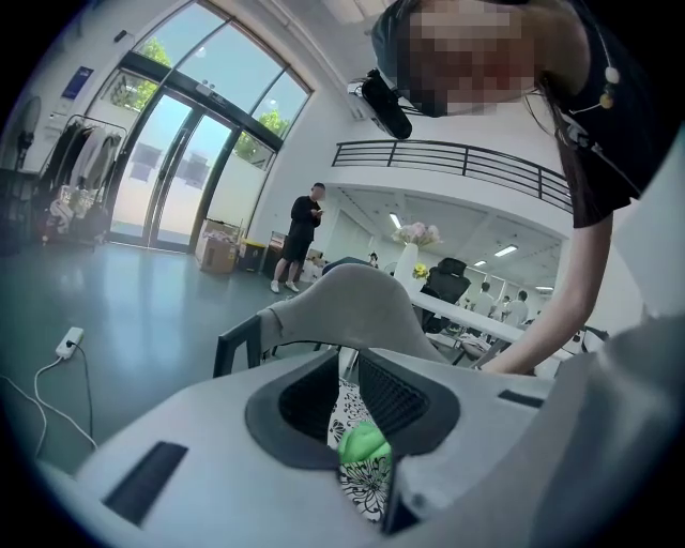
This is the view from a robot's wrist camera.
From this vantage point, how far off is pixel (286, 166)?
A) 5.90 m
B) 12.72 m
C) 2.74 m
C)
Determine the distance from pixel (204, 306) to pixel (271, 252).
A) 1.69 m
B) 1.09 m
A)
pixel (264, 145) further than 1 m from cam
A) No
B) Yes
B)
